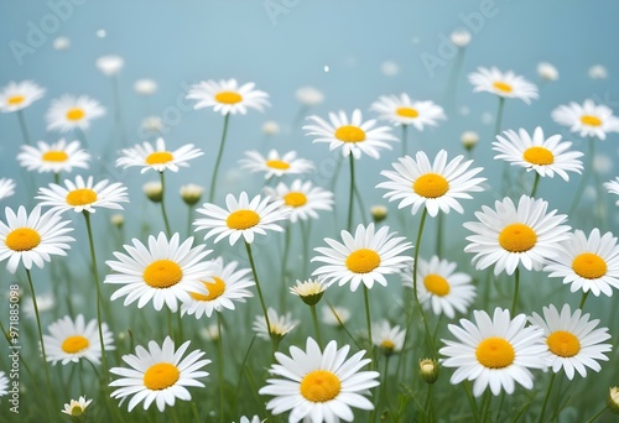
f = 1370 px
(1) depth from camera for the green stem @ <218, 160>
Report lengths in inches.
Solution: I'd say 29.1 inches.
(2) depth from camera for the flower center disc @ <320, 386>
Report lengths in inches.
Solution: I'd say 22.1 inches.
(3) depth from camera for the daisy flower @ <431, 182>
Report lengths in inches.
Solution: I'd say 24.7 inches.
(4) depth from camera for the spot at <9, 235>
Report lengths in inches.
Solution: I'd say 24.9 inches.
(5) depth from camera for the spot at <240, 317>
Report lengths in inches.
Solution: I'd say 31.9 inches.
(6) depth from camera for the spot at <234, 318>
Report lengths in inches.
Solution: I'd say 31.7 inches.
